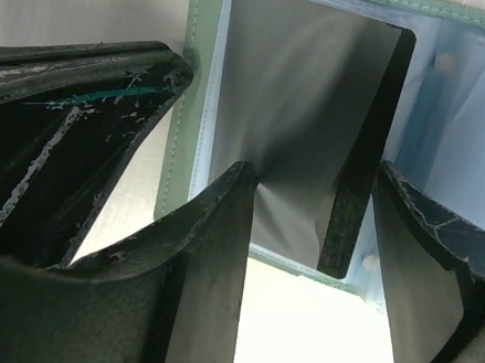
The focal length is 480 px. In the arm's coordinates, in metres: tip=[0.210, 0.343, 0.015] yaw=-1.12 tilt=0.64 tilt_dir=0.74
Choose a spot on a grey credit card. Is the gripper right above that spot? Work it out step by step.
Grey credit card: at (303, 82)
Going straight down, the gripper lands at: (312, 166)
Error right in the picture ~ -0.003 m
Error up in the picture ~ 0.027 m
Picture right, in the arm's axes = (cos(yaw), sin(yaw)) = (cos(-1.12), sin(-1.12)) = (0.436, -0.900)
Picture up, in the arm's axes = (-sin(yaw), cos(yaw)) = (0.900, 0.436)
Move = error right * picture right + error up * picture up = -0.003 * (0.436, -0.900) + 0.027 * (0.900, 0.436) = (0.023, 0.014) m
New position = tip + move = (0.210, 0.343) + (0.023, 0.014) = (0.233, 0.357) m
Distance to move = sqrt(0.023**2 + 0.014**2) = 0.027 m
Lined up (within 0.02 m)? 0.027 >= 0.02, so no
